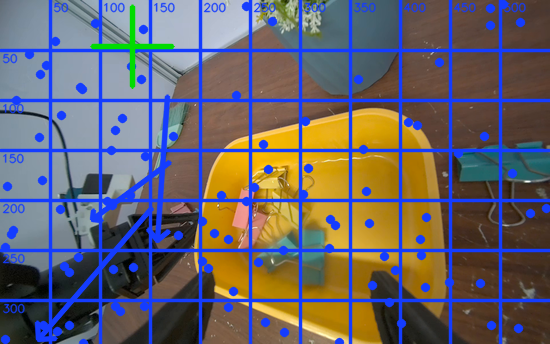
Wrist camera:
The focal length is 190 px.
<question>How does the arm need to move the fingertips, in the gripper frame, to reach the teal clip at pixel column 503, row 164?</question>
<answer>Right: 168 millimetres; up: 28 millimetres; forward: 74 millimetres.</answer>
